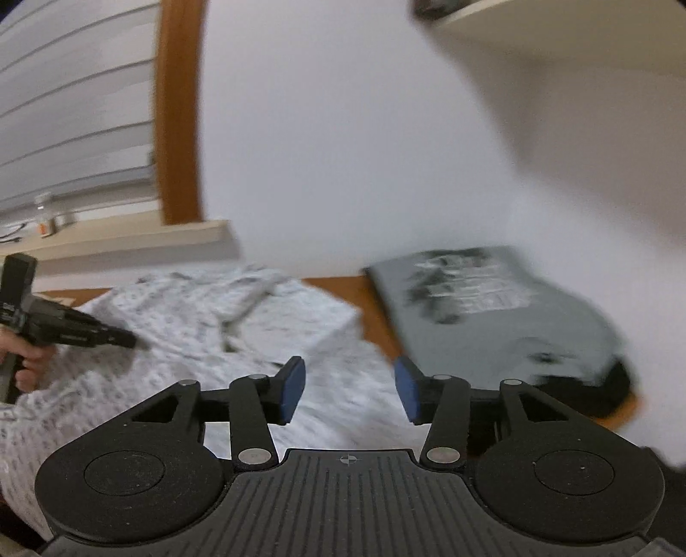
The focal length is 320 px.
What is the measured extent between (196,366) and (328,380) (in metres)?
0.15

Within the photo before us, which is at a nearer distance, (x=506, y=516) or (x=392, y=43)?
(x=506, y=516)

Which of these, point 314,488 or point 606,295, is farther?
point 606,295

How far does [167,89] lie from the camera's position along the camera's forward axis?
1.135 feet

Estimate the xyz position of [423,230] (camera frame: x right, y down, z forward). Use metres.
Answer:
(0.135, -0.108, 0.583)

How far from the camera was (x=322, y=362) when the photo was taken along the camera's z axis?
1.129 ft

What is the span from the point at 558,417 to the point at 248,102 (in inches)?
19.84

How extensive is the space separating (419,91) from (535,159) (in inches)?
9.69

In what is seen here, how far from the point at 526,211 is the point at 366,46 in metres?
0.41

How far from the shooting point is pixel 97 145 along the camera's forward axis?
1.351ft

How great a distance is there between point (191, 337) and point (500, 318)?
37.6 cm

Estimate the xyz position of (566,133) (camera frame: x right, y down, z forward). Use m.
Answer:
(0.358, -0.257, 0.400)

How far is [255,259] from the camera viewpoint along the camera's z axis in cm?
53.7

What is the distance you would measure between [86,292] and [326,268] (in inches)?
18.65

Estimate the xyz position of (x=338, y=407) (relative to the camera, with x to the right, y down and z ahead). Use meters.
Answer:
(-0.012, 0.112, 0.288)

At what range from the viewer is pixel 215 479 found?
48 millimetres

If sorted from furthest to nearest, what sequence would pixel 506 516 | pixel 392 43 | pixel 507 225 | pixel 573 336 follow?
pixel 507 225 → pixel 392 43 → pixel 573 336 → pixel 506 516

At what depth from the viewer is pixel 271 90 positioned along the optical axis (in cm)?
40.3

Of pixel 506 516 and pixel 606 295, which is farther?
pixel 606 295

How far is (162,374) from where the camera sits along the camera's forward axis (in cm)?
30.3

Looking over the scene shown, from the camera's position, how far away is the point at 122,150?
0.43m

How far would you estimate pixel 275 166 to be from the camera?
1.527ft

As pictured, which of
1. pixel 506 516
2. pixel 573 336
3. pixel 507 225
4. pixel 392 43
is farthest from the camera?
pixel 507 225
